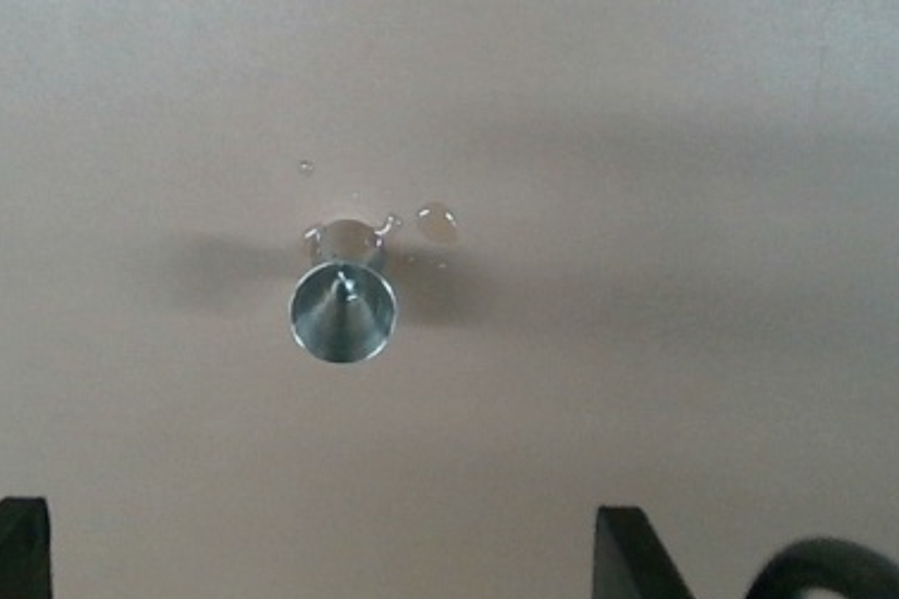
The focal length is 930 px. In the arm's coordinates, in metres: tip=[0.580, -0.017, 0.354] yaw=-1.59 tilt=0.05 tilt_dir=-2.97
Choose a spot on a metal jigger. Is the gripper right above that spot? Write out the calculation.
Metal jigger: at (342, 316)
Going straight down, the gripper lands at: (356, 223)
Offset right in the image ≈ -0.004 m
Offset up in the image ≈ -0.026 m
Image right, in the arm's axes = (cos(yaw), sin(yaw)) = (cos(-1.59), sin(-1.59)) = (-0.019, -1.000)
Image up, in the arm's axes = (-sin(yaw), cos(yaw)) = (1.000, -0.019)
Move = offset right × image right + offset up × image up = -0.004 × (-0.019, -1.000) + (-0.026) × (1.000, -0.019) = (-0.026, 0.004) m
Goal = tip + move = (0.580, -0.017) + (-0.026, 0.004) = (0.554, -0.013) m
Length of the move = √((-0.026)² + 0.004²) = 0.026 m
Lined up (within 0.02 m)? 0.026 ≥ 0.02, so no
